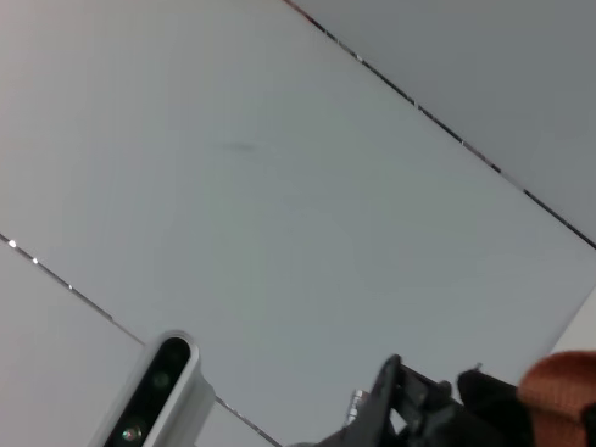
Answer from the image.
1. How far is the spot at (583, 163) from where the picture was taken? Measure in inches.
28.5 inches
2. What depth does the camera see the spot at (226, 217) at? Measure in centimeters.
82.7 centimeters
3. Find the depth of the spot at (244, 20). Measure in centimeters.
85.4 centimeters
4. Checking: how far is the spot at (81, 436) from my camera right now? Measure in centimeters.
78.2 centimeters
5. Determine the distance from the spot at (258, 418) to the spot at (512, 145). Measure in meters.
0.404 meters
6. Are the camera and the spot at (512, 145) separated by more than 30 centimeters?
Yep
